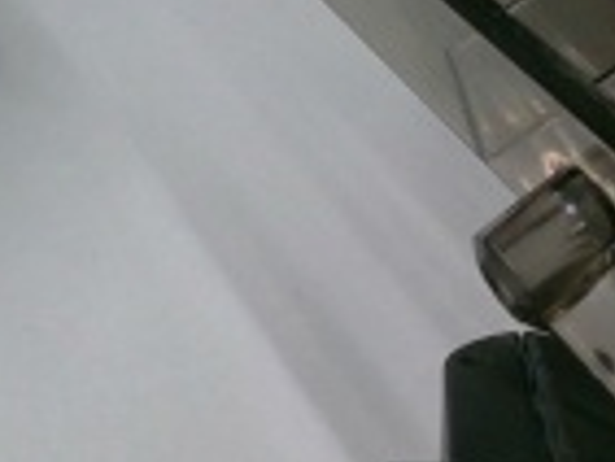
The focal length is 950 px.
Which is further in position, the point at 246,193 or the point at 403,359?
the point at 246,193

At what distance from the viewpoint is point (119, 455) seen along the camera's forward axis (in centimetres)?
19.4

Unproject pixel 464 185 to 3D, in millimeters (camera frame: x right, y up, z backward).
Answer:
(33, 9, -197)

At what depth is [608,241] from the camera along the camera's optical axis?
0.087 metres

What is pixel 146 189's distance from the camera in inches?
9.15

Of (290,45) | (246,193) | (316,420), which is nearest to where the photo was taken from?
(316,420)

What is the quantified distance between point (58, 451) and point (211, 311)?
0.043 meters

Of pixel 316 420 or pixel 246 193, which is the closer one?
pixel 316 420

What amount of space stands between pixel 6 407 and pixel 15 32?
120 millimetres

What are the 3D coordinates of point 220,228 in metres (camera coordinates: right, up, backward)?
(-0.019, 0.000, -0.217)

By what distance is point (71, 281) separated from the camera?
225 mm

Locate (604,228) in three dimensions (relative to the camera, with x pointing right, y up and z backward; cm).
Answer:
(2.8, 0.0, -8.7)

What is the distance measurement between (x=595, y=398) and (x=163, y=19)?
20.3 centimetres

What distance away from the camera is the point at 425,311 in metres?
0.184

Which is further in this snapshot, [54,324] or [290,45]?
[290,45]

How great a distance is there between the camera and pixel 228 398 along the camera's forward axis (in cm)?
19.1

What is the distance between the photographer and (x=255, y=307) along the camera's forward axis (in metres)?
0.201

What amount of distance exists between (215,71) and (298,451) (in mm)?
107

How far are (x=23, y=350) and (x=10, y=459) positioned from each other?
26mm

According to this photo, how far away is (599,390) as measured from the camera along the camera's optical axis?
0.280 feet

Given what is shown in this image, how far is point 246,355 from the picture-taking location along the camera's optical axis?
195 millimetres

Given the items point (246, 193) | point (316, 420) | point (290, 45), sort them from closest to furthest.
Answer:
1. point (316, 420)
2. point (246, 193)
3. point (290, 45)

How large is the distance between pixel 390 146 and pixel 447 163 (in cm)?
1.5
